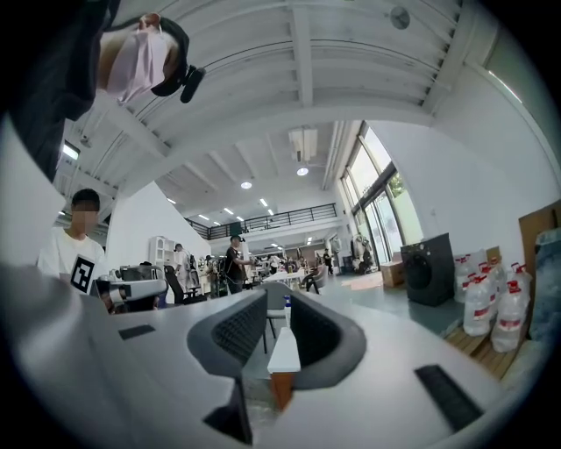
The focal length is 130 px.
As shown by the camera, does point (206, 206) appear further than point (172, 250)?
Yes

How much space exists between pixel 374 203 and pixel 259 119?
4.249 metres

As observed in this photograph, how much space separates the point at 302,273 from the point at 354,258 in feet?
12.717

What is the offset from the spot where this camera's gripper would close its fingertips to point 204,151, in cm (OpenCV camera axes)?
(-96.4, -98.8, 130.2)

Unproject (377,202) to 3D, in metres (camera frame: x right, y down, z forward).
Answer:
(3.089, -0.747, 3.700)

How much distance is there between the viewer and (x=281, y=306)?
110.9 cm

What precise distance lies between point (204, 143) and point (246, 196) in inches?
247.59

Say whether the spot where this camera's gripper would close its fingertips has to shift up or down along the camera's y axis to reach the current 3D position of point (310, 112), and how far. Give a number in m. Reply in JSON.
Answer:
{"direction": "up", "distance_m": 1.256}

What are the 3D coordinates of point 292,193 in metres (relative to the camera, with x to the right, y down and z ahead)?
(0.624, -1.850, 7.528)

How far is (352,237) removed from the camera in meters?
5.323

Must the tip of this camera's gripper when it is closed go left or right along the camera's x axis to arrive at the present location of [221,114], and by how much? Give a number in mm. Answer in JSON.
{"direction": "left", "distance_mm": 703}

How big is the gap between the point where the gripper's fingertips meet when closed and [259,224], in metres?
7.348

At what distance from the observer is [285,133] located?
4.689 m

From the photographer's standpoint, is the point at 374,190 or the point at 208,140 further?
the point at 374,190

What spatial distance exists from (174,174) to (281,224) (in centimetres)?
634.3

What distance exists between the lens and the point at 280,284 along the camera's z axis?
1119 millimetres

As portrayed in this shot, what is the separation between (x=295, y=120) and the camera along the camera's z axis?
1.236 m

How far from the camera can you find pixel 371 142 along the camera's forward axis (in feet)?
10.488

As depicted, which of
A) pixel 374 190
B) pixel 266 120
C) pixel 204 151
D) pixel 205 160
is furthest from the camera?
pixel 205 160

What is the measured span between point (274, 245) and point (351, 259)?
158.76 inches

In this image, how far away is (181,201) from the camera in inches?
304.83

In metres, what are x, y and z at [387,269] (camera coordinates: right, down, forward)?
(2.313, 0.975, 2.377)

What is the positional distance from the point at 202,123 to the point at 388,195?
4.283m

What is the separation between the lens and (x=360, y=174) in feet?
14.480

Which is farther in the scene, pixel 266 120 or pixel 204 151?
pixel 204 151

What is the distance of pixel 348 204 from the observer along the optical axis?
18.894 ft

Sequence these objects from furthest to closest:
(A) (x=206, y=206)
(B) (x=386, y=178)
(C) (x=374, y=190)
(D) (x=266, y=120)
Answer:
(A) (x=206, y=206) → (C) (x=374, y=190) → (B) (x=386, y=178) → (D) (x=266, y=120)
